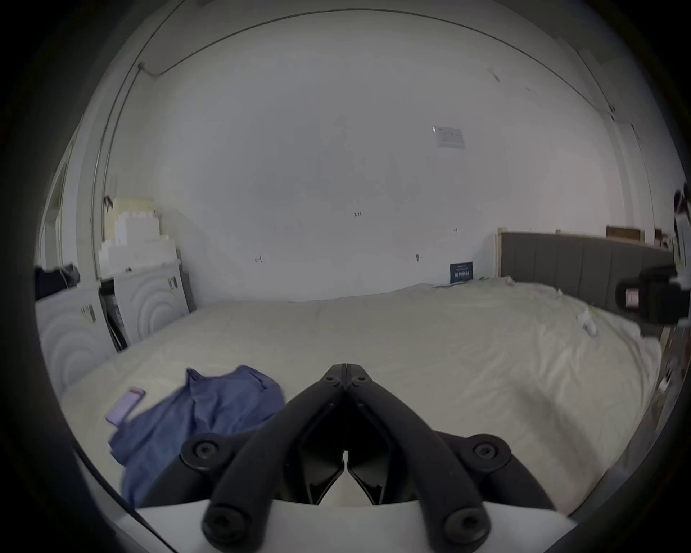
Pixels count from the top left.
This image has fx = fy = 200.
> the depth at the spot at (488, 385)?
About 33.2 centimeters
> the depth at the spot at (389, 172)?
About 108.4 centimeters
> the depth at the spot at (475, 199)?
About 109.7 centimeters
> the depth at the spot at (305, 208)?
About 113.3 centimeters
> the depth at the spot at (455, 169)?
About 106.3 centimeters
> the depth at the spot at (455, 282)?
About 110.1 centimeters
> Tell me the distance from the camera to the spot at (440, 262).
About 117.9 centimeters
